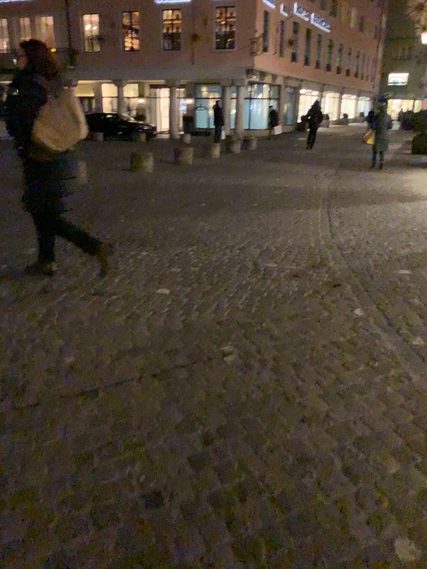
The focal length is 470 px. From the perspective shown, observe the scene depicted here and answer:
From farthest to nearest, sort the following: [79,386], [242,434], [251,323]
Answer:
[251,323] > [79,386] > [242,434]

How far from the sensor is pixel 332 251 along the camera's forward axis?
14.8 ft

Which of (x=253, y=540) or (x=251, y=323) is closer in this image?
(x=253, y=540)

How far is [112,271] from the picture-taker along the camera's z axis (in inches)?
152

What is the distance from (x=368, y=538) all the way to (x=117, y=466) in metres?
0.88

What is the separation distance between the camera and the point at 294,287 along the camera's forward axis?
11.7 ft

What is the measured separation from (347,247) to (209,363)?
106 inches

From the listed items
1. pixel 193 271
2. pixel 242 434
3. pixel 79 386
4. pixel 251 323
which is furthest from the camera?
pixel 193 271

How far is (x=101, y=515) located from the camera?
1541 millimetres

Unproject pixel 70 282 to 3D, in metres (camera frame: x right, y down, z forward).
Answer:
(-1.09, -0.01, 3.60)

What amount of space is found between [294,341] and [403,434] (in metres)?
0.90

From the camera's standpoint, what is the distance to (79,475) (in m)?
1.71

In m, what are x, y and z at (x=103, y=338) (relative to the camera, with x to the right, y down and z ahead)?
(-0.63, 0.31, 2.74)

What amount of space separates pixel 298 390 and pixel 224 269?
185cm

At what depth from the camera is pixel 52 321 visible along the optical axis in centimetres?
296

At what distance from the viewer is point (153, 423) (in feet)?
6.54

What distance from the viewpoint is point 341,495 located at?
162 cm

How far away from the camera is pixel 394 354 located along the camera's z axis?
259cm

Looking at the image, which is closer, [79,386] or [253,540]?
[253,540]

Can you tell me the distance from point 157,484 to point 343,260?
120 inches

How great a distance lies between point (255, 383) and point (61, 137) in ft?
6.59

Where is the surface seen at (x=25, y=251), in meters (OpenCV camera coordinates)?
(-1.74, -0.30, 4.39)

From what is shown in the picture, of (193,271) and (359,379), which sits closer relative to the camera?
(359,379)
